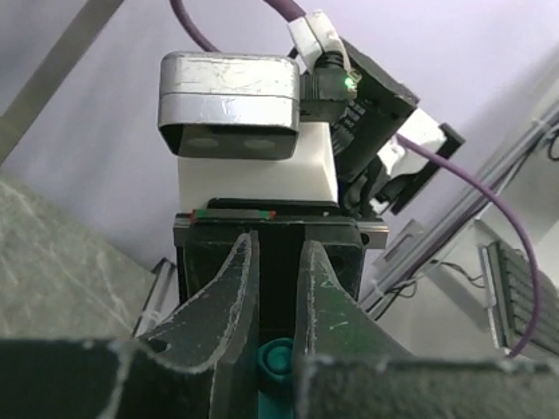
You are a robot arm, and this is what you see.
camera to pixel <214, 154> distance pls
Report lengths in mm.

180

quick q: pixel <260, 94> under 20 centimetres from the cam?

Yes.

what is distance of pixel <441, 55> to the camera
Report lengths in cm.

77.5

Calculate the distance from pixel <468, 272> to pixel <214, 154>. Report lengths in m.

0.758

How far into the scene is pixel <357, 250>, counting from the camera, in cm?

17.9

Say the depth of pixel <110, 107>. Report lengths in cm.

75.7

